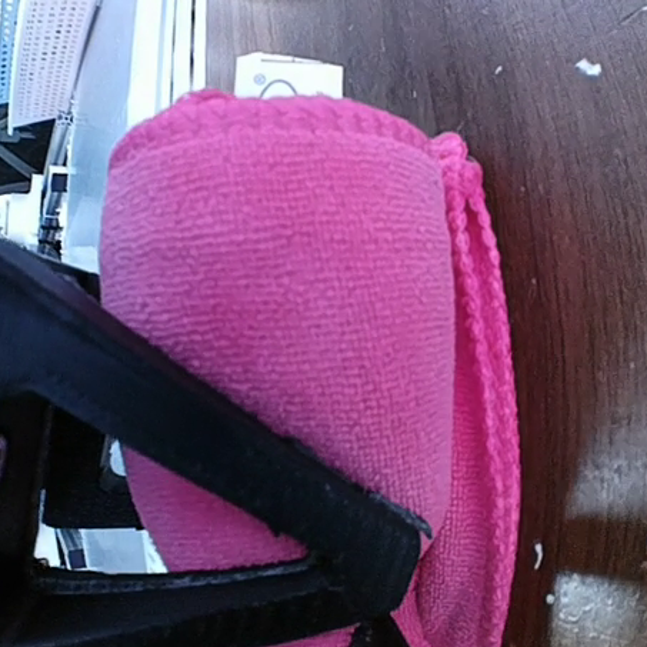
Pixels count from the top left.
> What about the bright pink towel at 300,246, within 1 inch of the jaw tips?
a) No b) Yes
a
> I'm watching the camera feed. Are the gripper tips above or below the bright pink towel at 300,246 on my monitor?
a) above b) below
b
